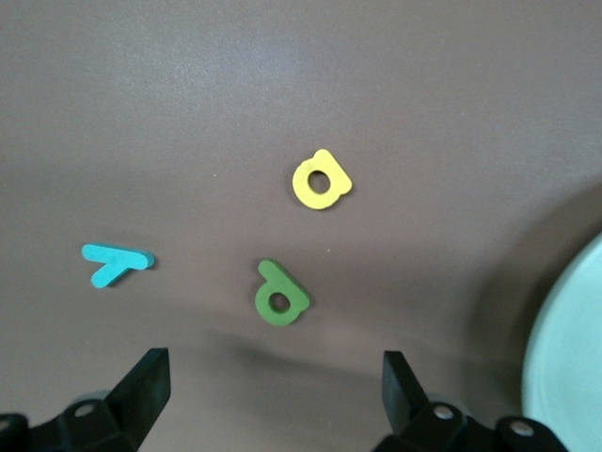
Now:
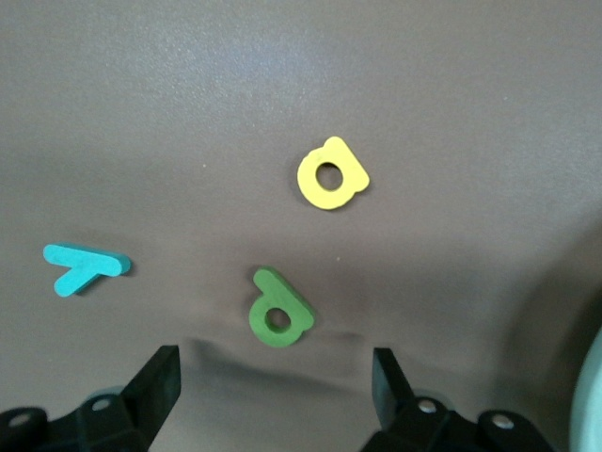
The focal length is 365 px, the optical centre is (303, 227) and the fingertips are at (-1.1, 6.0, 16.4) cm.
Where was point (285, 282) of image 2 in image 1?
[285, 271]
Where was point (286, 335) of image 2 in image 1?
[286, 315]
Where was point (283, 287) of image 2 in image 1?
[283, 275]
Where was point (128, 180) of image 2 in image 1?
[151, 189]
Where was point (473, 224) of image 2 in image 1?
[440, 219]
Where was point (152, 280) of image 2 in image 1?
[173, 272]
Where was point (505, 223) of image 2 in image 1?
[466, 217]
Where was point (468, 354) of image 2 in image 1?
[439, 330]
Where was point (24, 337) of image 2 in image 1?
[66, 324]
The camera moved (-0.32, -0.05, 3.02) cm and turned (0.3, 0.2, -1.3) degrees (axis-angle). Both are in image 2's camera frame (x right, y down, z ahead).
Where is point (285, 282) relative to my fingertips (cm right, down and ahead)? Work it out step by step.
Same point in image 1: (285, 271)
Lens distortion: small
With the camera's turn undone = (285, 271) rotated by (-0.3, -0.2, 1.3) degrees = (283, 273)
Disparity in y = 273 - 282 = -9 px, too small to triangulate
Depth ~ 15.6 cm
Right of the camera = (x - centre x) * depth / focal length = (285 - 303) * 15.6 / 365 = -0.8 cm
Down from the camera = (y - centre y) * depth / focal length = (282 - 227) * 15.6 / 365 = 2.4 cm
From the fingertips = (right, down, depth) - fingertips = (-0.8, 2.4, 15.6) - (-1.1, 6.0, 16.4) = (0.3, -3.6, -0.8) cm
Would closing now pinch that exact spot? no
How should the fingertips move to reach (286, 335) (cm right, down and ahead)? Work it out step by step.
Same point in image 1: (286, 315)
Lens distortion: small
With the camera's turn undone = (286, 315) rotated by (-0.3, -0.2, 1.3) degrees = (283, 317)
Disparity in y = 317 - 335 = -18 px
Pixels from centre = 317 - 227 = 90 px
Depth = (focal length * move down - pixels from centre * move ahead) / disparity = (365 * (-0.05) - 90 * 3.02) / (-18) = (-18.25 - 271.8) / (-18) = -290.05 / (-18) = 16.1 cm
Right of the camera = (x - centre x) * depth / focal length = (286 - 303) * 16.1 / 365 = -0.7 cm
Down from the camera = (y - centre y) * depth / focal length = (335 - 227) * 16.1 / 365 = 4.8 cm
From the fingertips = (right, down, depth) - fingertips = (-0.7, 4.8, 16.1) - (-1.1, 6.0, 16.4) = (0.4, -1.2, -0.3) cm
Would closing now pinch that exact spot? maybe
